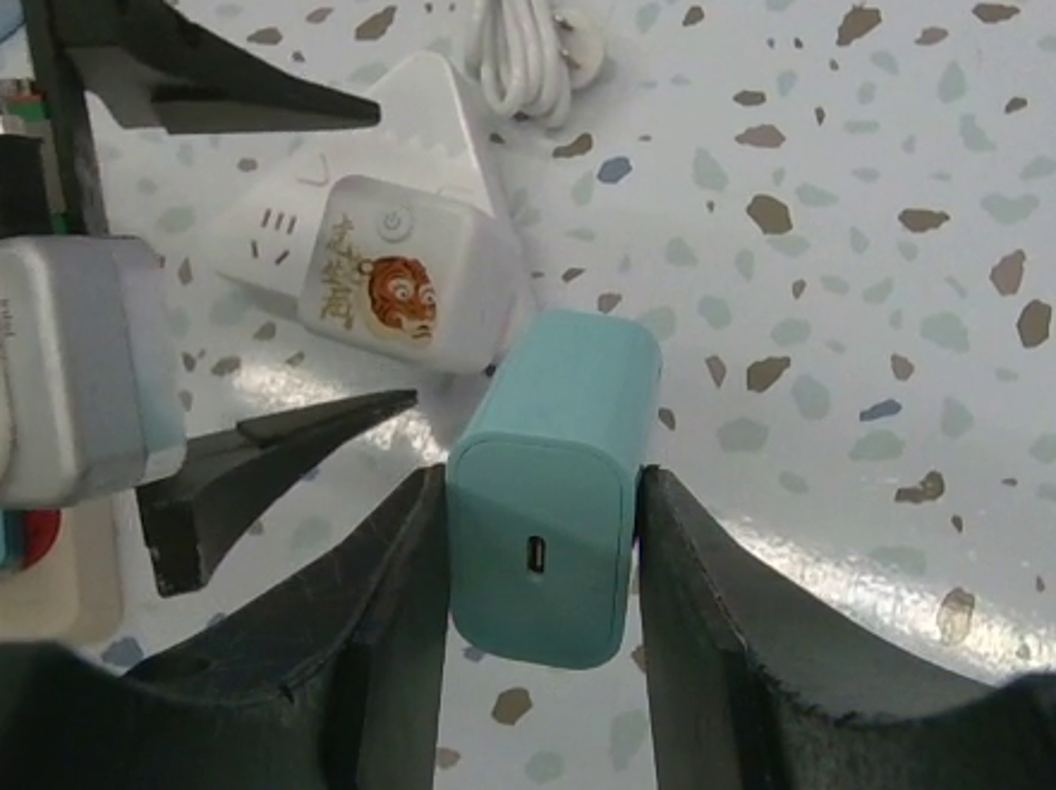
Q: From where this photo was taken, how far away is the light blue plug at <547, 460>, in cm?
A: 12.8
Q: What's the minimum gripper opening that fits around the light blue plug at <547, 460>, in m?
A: 0.026
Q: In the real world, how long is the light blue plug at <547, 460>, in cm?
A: 5.6
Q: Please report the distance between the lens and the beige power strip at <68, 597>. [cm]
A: 36.6
